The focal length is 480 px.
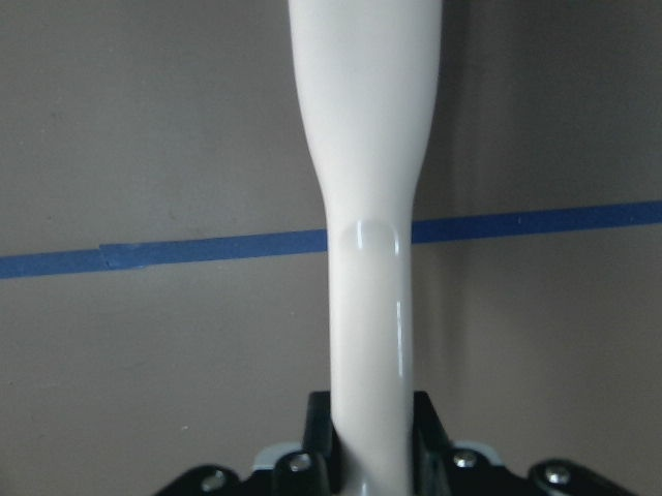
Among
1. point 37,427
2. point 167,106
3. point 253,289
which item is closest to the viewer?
point 167,106

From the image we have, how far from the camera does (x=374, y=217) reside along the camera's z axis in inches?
5.14

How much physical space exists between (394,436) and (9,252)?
172mm

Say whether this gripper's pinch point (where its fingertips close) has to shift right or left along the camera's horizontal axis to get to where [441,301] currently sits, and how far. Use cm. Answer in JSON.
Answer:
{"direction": "right", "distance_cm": 3.4}

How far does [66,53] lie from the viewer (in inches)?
6.78

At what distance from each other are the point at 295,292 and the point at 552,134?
0.122m

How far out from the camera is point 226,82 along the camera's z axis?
6.94 inches

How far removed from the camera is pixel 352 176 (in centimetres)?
13.0

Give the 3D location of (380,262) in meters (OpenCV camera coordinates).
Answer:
(0.012, 0.005, 0.131)

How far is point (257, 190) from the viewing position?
0.623ft

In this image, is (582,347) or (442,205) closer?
(442,205)

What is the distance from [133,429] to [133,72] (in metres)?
0.161

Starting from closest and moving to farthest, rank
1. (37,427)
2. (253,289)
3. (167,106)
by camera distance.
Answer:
(167,106)
(253,289)
(37,427)

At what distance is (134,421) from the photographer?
0.225m

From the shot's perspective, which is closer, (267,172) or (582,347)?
(267,172)

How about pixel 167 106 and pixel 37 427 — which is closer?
pixel 167 106

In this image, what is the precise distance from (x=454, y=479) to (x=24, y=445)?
22.0 centimetres

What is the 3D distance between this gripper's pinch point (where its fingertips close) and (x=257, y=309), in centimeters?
7.3

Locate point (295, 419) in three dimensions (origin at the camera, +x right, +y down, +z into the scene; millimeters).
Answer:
(-20, 83, 226)

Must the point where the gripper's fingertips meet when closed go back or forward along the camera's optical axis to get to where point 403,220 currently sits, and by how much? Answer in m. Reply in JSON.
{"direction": "back", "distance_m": 0.026}

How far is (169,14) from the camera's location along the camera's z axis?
0.553ft

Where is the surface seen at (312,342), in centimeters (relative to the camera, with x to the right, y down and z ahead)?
(-1.1, 4.4, 21.3)

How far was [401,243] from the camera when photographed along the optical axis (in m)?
0.133

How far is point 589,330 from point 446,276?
2.82 inches

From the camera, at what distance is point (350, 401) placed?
13.2cm

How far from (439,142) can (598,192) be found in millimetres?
69

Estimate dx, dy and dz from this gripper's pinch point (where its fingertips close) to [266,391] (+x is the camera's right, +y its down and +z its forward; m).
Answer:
(-0.044, 0.008, 0.061)
